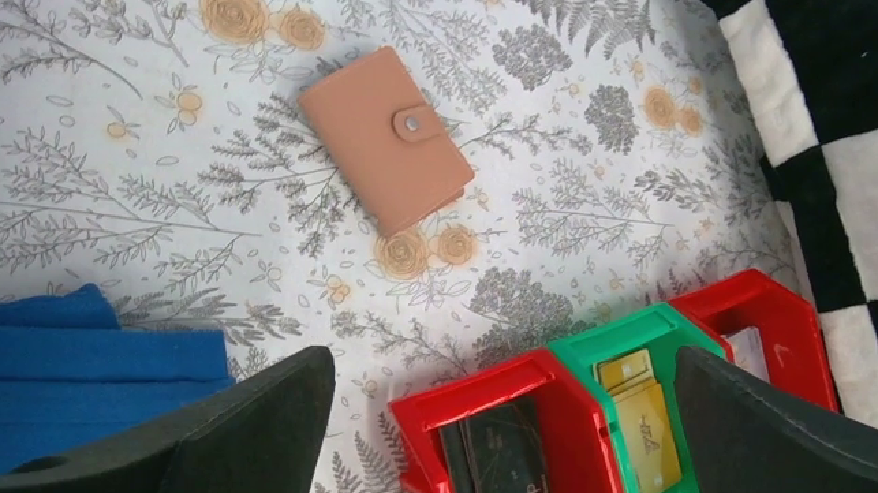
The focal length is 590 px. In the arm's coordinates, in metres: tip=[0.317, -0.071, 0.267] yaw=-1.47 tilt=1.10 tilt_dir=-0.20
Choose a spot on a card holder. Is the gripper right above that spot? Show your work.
Card holder: pixel (398, 157)
Where the gripper would land: (303, 356)
Offset right in the image ~ 0.045 m
Offset up in the image ~ 0.128 m
Image right, in the arm's axes = (cos(yaw), sin(yaw)) = (cos(-1.47), sin(-1.47)) = (0.101, -0.995)
Image up, in the arm's axes = (-sin(yaw), cos(yaw)) = (0.995, 0.101)
Move = offset right * image right + offset up * image up = 0.045 * (0.101, -0.995) + 0.128 * (0.995, 0.101) = (0.132, -0.032) m
Goal = tip + move = (0.317, -0.071) + (0.132, -0.032) = (0.449, -0.103) m
Distance to move = sqrt(0.132**2 + (-0.032)**2) = 0.136 m
Lined up (within 0.02 m)? 0.136 >= 0.02, so no
